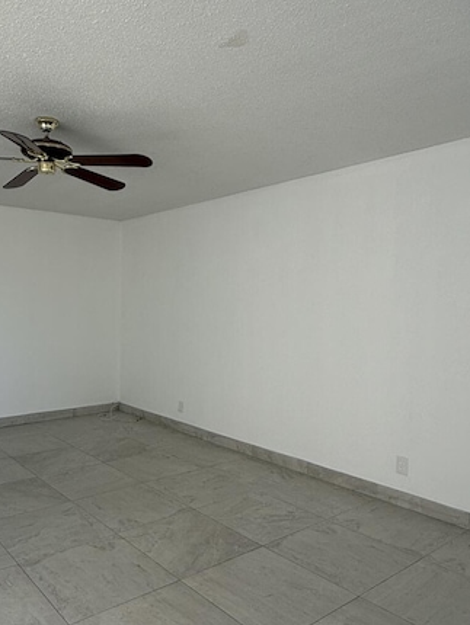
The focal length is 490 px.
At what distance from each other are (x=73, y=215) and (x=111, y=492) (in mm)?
3573

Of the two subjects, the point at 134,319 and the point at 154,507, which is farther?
the point at 134,319

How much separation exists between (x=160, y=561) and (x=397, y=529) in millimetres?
1604

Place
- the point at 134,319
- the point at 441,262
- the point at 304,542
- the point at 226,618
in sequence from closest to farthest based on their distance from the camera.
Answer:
the point at 226,618 < the point at 304,542 < the point at 441,262 < the point at 134,319

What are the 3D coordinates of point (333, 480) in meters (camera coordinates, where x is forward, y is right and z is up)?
(4.09, 0.77, -1.39)

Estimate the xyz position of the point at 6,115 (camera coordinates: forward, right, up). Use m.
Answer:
(2.79, -1.38, 1.17)

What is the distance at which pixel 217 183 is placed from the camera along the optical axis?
4.52 metres

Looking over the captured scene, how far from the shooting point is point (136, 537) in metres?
2.90

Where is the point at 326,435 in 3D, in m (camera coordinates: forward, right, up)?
(4.16, 0.72, -1.04)

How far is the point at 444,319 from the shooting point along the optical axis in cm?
355

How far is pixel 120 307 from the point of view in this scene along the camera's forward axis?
252 inches

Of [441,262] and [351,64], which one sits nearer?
[351,64]

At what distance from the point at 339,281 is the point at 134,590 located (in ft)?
9.08

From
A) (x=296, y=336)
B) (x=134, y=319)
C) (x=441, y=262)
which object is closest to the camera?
(x=441, y=262)

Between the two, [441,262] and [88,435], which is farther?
[88,435]

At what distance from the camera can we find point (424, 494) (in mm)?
3615

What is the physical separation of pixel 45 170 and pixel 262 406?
2864 millimetres

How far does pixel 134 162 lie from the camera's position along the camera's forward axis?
2808 millimetres

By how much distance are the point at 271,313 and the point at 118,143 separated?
2.07 m

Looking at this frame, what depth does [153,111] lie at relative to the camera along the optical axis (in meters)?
2.84

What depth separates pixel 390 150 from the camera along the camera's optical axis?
3.70 m

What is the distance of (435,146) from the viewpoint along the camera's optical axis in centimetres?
361

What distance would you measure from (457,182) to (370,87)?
3.83ft
